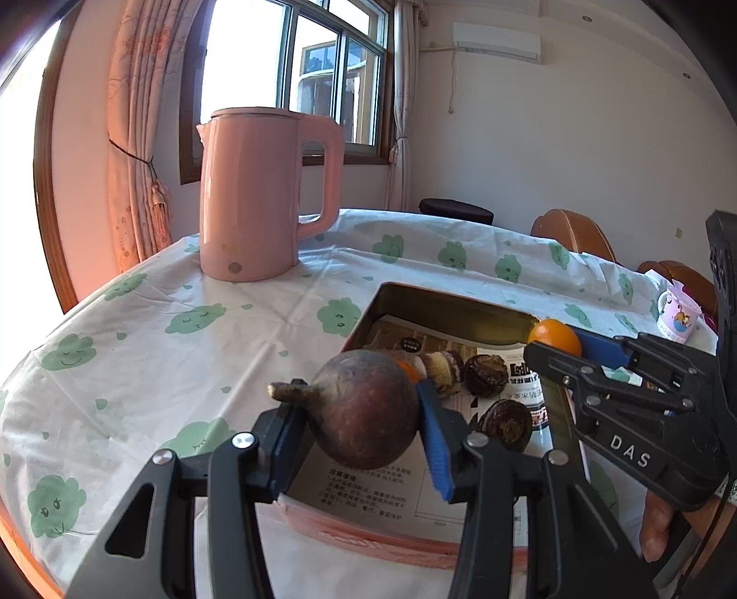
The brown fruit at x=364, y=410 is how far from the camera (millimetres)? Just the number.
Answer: 91
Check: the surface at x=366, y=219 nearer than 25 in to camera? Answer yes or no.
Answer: Yes.
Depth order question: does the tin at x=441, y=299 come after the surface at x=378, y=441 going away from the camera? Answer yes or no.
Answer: Yes.
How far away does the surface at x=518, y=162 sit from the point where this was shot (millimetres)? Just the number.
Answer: 1865
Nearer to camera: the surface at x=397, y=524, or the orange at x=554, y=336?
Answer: surface at x=397, y=524
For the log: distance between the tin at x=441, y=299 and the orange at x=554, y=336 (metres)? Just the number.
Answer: 0.111
